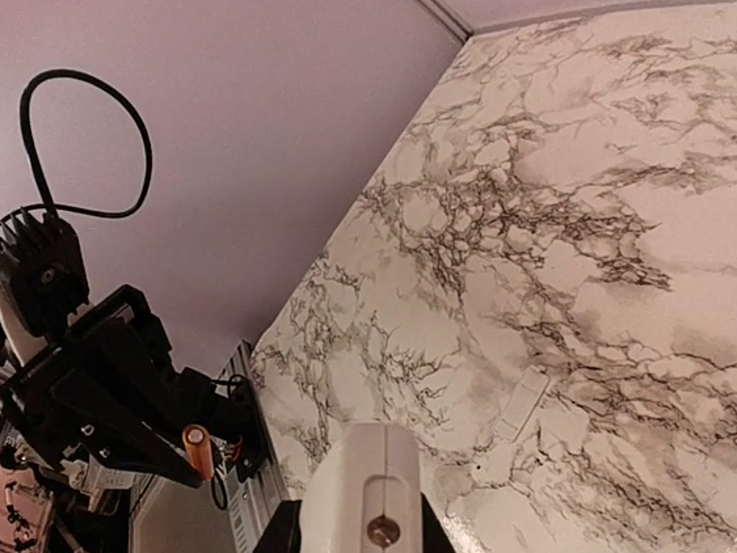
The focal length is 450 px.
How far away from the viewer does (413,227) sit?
0.56 m

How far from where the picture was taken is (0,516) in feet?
7.94

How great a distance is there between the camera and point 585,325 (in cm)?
30.8

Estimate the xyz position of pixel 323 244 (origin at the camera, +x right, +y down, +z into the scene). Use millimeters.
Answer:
(-82, -58, 818)

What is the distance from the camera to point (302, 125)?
741 millimetres

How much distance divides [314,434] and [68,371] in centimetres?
36.6

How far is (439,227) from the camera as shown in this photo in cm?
51.9

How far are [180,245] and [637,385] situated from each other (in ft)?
2.29

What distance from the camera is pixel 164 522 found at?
0.71m

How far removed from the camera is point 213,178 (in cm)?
71.3

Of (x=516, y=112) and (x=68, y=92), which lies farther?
(x=68, y=92)

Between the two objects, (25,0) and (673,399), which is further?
(25,0)

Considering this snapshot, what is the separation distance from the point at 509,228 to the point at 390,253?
187 mm

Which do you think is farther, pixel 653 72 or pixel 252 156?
pixel 252 156

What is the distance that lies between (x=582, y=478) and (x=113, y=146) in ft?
2.48

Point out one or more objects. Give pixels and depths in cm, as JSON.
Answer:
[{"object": "remote", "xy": [362, 501], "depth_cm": 6.5}]

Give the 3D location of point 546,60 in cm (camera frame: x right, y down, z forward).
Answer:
(23.1, -27.6, 50.8)

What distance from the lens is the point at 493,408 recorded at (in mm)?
337
